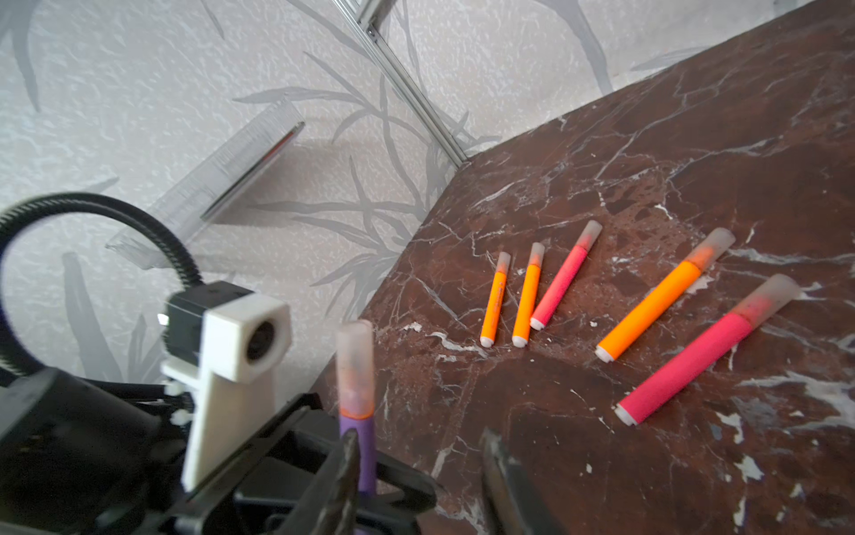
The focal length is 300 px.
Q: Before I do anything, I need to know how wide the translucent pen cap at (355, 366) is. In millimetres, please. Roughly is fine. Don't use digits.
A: sixteen millimetres
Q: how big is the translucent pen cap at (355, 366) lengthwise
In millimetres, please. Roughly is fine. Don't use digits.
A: thirty-eight millimetres
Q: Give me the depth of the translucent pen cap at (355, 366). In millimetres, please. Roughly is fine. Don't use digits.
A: one hundred twenty-five millimetres
